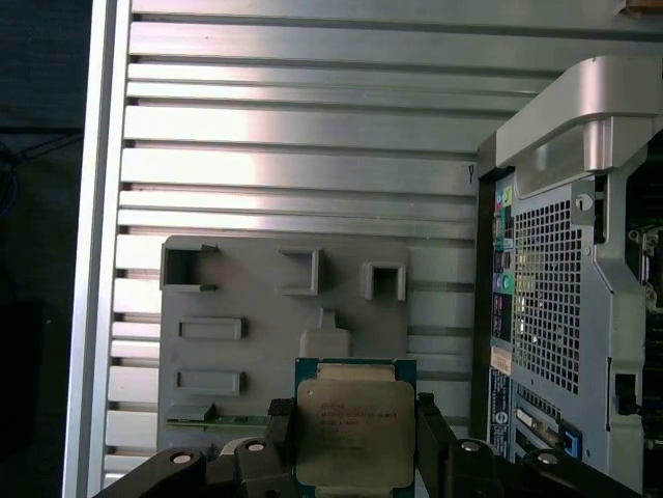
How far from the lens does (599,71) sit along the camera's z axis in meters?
0.20

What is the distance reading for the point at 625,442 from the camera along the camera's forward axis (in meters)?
0.20

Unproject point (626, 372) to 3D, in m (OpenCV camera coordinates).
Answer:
(0.145, 0.058, 0.198)

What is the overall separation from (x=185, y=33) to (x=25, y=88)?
4.092ft

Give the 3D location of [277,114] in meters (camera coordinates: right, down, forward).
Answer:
(-0.048, -0.128, 0.378)

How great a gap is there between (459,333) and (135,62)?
1.282 feet

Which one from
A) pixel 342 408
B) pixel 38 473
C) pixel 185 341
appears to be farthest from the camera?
pixel 38 473

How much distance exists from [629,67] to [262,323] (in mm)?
305

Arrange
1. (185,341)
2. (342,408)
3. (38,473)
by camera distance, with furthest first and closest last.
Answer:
(38,473) > (185,341) > (342,408)

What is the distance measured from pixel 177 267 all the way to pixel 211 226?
50 millimetres

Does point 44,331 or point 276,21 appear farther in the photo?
point 44,331

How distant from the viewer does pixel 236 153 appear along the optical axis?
0.38 meters

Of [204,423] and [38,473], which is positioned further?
[38,473]

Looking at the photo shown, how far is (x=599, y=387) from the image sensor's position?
0.674 feet

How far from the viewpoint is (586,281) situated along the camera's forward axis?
0.22 m

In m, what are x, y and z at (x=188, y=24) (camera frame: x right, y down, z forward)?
(-0.133, -0.215, 0.383)

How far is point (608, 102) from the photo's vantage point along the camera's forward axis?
0.20 m

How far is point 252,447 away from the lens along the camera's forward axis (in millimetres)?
108

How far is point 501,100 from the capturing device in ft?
1.23

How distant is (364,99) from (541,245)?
0.20 meters

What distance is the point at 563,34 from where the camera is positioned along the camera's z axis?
1.241ft

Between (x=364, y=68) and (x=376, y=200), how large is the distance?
123mm

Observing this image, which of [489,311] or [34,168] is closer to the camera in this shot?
[489,311]
